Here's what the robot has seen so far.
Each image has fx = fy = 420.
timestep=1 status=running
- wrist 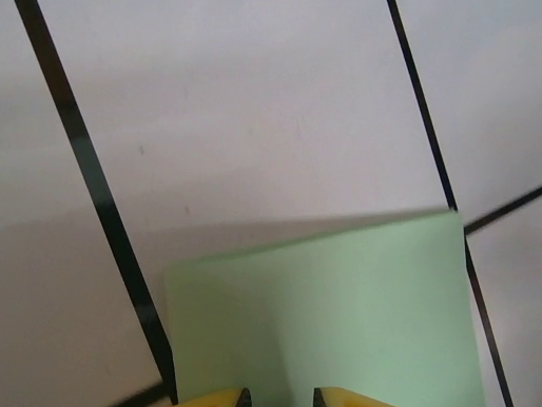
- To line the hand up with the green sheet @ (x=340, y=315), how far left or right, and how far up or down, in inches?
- 0.6 inches to the right, then 0.4 inches up
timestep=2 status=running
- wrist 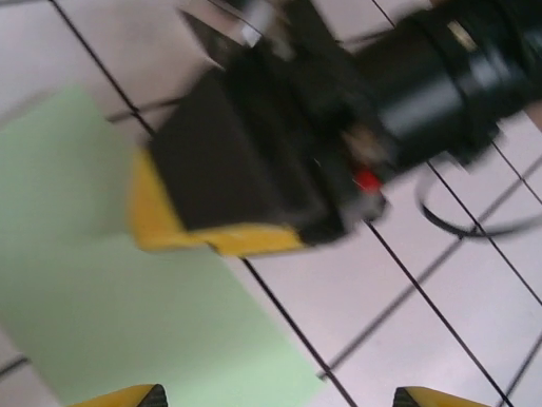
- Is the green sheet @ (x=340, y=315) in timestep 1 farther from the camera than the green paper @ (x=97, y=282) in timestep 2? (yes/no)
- no
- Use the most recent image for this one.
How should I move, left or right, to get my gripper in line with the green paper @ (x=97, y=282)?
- left
